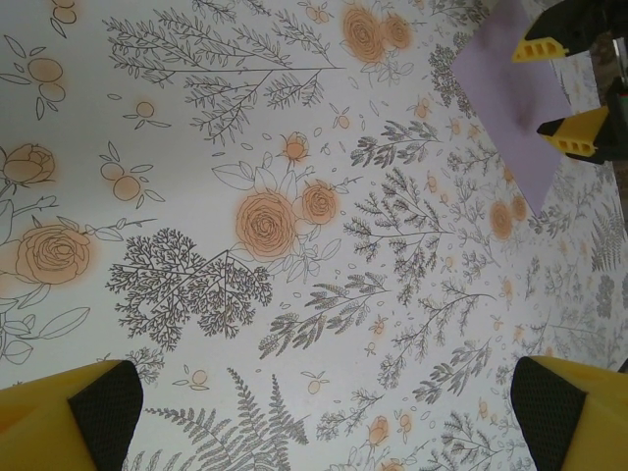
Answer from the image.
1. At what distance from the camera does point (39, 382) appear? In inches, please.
Roughly 3.1 inches.
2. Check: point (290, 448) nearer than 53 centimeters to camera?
Yes.
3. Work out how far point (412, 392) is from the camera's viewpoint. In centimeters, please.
The camera is 28.5 centimeters from point (412, 392).
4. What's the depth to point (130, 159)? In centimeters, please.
Roughly 18.9 centimeters from the viewpoint.
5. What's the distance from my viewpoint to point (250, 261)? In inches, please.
Around 8.7 inches.
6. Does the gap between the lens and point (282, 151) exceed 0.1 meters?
Yes.
